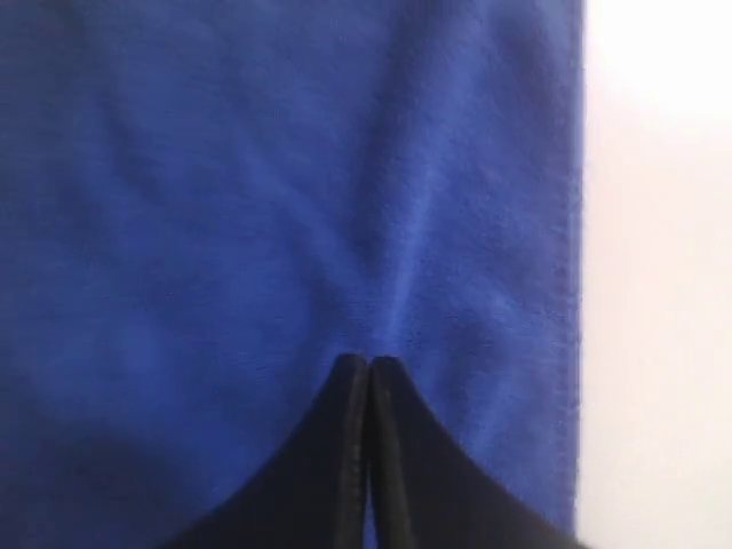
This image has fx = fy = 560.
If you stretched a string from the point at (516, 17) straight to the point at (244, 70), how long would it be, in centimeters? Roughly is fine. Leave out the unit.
7

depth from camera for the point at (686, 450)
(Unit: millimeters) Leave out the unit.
183

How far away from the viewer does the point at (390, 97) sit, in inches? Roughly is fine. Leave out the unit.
6

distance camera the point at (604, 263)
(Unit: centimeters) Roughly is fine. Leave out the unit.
17

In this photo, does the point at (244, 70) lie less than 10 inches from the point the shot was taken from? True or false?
true

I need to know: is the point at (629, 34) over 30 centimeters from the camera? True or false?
false

